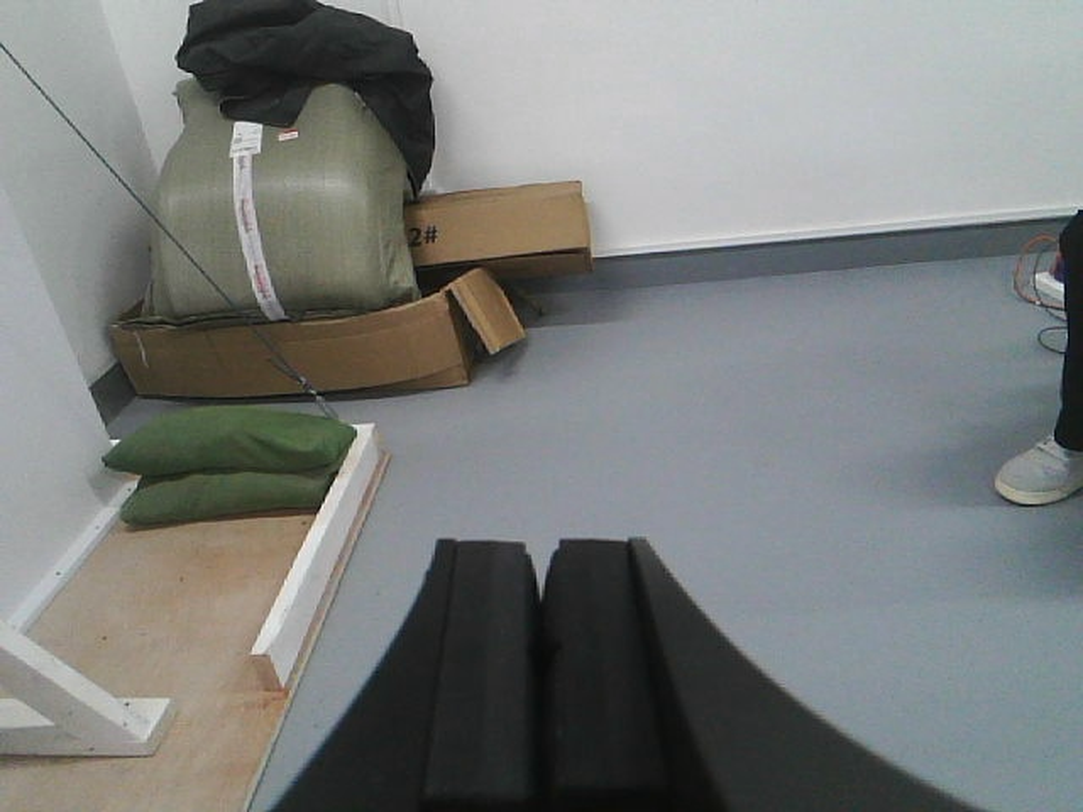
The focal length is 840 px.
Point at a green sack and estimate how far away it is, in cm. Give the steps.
Pixel: (205, 438)
Edge pixels: (117, 443), (353, 435)
Apparent size = √((353 − 117)² + (443 − 435)²) = 236 px
Actual size ≈ 46.7 cm
Distance from the camera = focal length × actual size / apparent size = 840 × 46.7 / 236 = 166.2 cm
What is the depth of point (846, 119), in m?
2.260
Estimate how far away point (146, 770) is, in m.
1.186
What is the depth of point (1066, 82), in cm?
218.1
